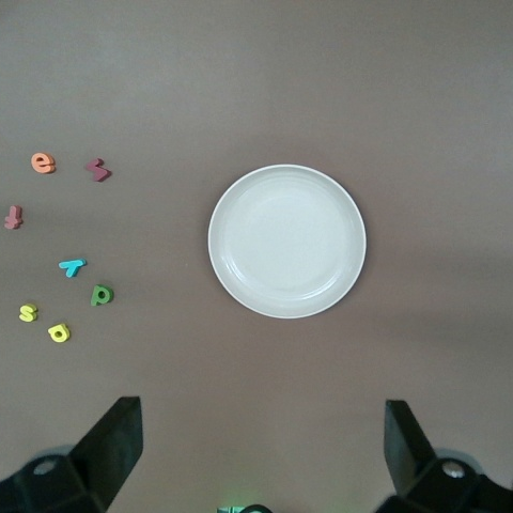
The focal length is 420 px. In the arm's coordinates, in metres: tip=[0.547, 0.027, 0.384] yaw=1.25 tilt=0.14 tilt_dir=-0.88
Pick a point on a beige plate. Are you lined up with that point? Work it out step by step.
Beige plate: pixel (286, 241)
Where the gripper would land: (304, 235)
Gap right in the image ≈ -0.023 m
Gap up in the image ≈ -0.007 m
Image right, in the arm's axes = (cos(yaw), sin(yaw)) = (cos(1.25), sin(1.25)) = (0.315, 0.949)
Image up, in the arm's axes = (-sin(yaw), cos(yaw)) = (-0.949, 0.315)
Move = gap right * image right + gap up * image up = -0.023 * (0.315, 0.949) + (-0.007) * (-0.949, 0.315) = (-0.001, -0.024) m
Goal = tip + move = (0.547, 0.027) + (-0.001, -0.024) = (0.546, 0.003) m
Distance to move = sqrt((-0.001)^2 + (-0.024)^2) = 0.024 m
Lined up (within 0.02 m)? 0.024 >= 0.02, so no
